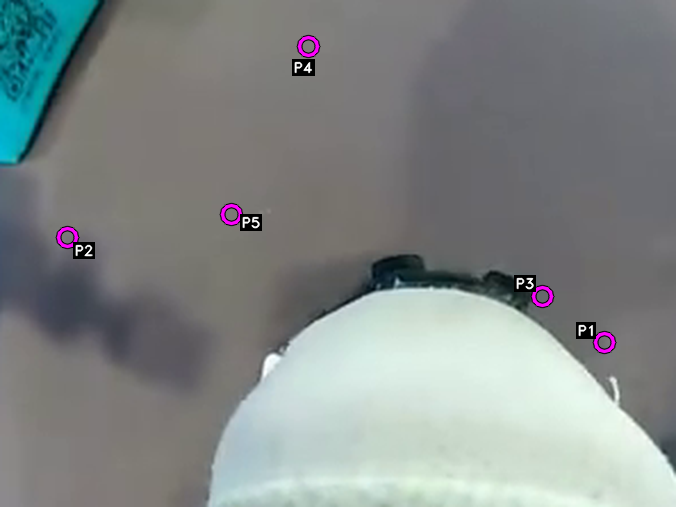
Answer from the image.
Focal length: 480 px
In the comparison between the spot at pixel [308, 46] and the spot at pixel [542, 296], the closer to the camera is the spot at pixel [542, 296].
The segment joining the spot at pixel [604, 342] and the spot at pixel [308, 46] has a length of 149 mm.
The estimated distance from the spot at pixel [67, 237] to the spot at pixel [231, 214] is 69 mm.
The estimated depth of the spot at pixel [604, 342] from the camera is 135 mm.
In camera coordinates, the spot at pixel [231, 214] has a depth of 157 mm.
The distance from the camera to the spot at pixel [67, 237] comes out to 162 mm.
